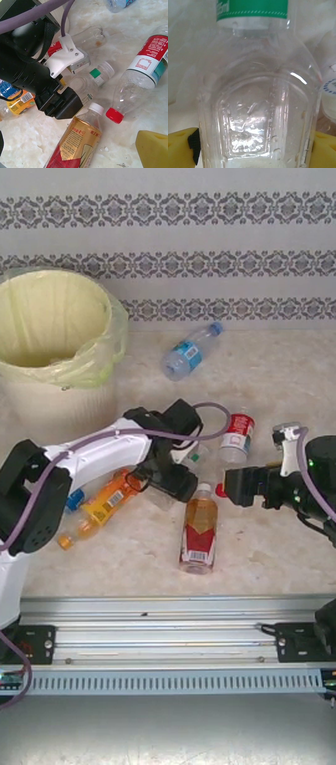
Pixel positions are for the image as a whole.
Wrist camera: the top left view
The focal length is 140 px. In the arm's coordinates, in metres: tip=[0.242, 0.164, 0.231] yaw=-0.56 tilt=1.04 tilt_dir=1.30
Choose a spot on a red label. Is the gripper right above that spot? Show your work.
Red label: pixel (145, 67)
Going straight down, the gripper lands at: (117, 154)
Error right in the picture ≈ 0.084 m
Error up in the picture ≈ 0.140 m
Picture right, in the arm's axes = (cos(yaw), sin(yaw)) = (cos(-0.56), sin(-0.56)) = (0.847, -0.531)
Picture up, in the arm's axes = (-sin(yaw), cos(yaw)) = (0.531, 0.847)
Move = error right × picture right + error up × picture up = 0.084 × (0.847, -0.531) + 0.140 × (0.531, 0.847) = (0.145, 0.074) m
Goal = tip + move = (0.242, 0.164) + (0.145, 0.074) = (0.387, 0.238) m
Distance to move = √(0.145² + 0.074²) = 0.163 m
Lined up (within 0.02 m)? 0.163 ≥ 0.02, so no
